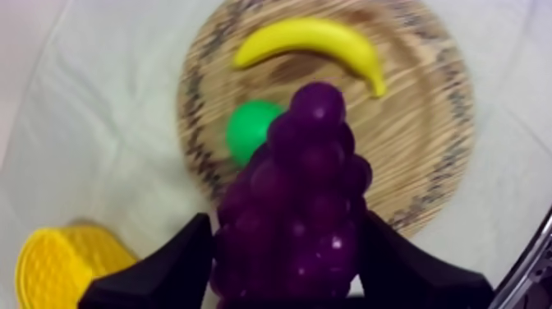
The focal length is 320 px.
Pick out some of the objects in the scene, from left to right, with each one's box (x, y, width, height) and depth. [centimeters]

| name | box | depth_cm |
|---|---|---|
| yellow plastic cup | [16, 225, 121, 84] | 37.0 |
| round wooden plate | [177, 0, 296, 236] | 31.5 |
| green ball | [226, 99, 58, 68] | 28.1 |
| yellow banana | [233, 17, 154, 80] | 28.7 |

